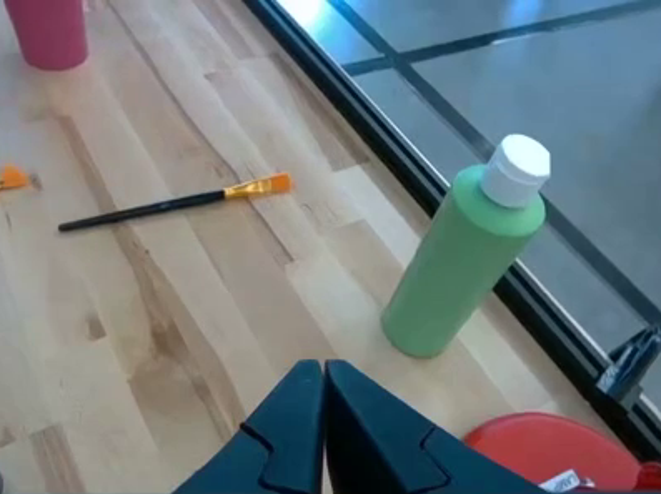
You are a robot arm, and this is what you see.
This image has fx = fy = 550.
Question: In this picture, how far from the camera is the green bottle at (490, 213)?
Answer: 0.267 meters

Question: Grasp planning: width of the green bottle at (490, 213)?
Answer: 0.047 meters

